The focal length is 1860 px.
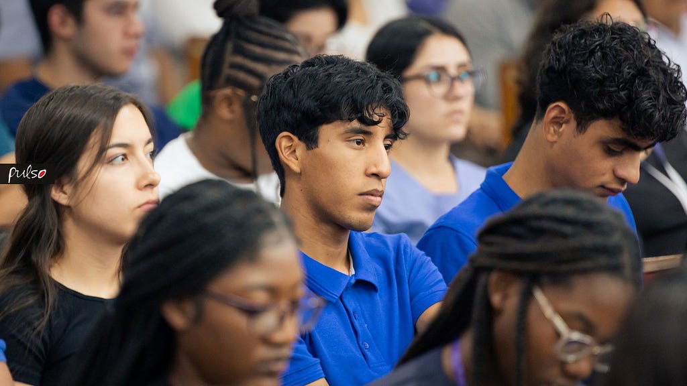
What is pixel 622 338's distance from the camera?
309cm

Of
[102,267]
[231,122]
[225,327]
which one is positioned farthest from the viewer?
[231,122]

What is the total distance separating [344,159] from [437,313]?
4.21 ft

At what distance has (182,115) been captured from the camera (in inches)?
394

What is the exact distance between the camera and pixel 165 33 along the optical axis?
11031 mm

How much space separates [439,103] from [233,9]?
1096 millimetres

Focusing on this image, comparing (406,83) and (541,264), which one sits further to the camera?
(406,83)

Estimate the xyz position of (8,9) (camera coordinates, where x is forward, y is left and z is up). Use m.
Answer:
(9.52, 1.71, 0.94)

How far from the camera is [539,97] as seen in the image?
6.40 metres

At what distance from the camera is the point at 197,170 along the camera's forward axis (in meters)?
7.48

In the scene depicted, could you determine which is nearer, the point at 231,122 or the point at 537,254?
the point at 537,254

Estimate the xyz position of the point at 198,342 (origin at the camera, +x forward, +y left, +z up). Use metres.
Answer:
(3.64, 0.28, -0.29)

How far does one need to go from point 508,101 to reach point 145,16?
2.24 meters

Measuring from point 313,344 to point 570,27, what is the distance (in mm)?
1913

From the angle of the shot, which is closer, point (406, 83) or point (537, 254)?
point (537, 254)

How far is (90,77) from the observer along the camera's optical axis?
334 inches

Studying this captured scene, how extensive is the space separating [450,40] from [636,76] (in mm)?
2819

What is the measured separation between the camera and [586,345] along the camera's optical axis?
3.61 meters

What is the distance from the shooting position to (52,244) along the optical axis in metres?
5.18

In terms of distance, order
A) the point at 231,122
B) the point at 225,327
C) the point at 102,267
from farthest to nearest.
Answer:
the point at 231,122
the point at 102,267
the point at 225,327

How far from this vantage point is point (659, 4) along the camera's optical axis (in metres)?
10.5

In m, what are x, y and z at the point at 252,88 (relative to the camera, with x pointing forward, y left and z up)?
(7.78, 0.38, 0.44)

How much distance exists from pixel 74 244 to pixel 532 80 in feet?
11.4
